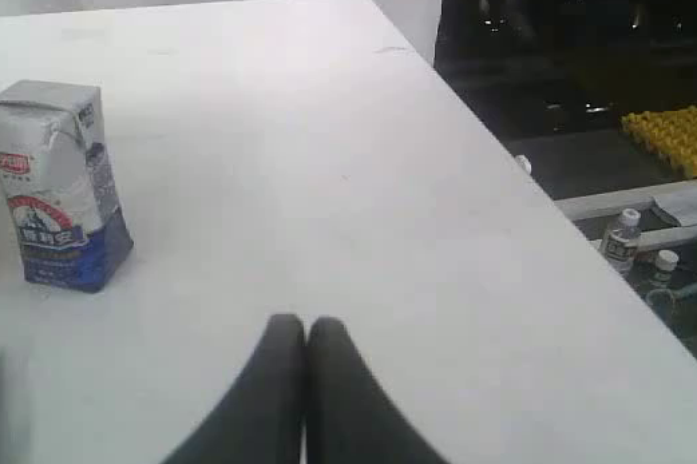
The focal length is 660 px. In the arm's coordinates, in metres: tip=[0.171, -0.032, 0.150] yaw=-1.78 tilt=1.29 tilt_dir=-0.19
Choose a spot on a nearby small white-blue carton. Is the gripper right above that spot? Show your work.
Nearby small white-blue carton: pixel (55, 183)
Going straight down, the gripper lands: below the picture
Offset right in the picture ≈ -0.123 m
Offset up in the picture ≈ 0.177 m
Picture right, in the arm's axes = (cos(yaw), sin(yaw)) = (cos(-1.78), sin(-1.78)) = (-0.208, -0.978)
Picture up, in the arm's axes = (-sin(yaw), cos(yaw)) = (0.978, -0.208)
Move = offset right · picture right + offset up · picture up = -0.123 · (-0.208, -0.978) + 0.177 · (0.978, -0.208) = (0.199, 0.083) m
Goal = tip + move = (0.171, -0.032) + (0.199, 0.083) = (0.370, 0.051) m
Distance to move = √(0.199² + 0.083²) = 0.216 m
Lined up (within 0.02 m)? 0.216 ≥ 0.02, so no
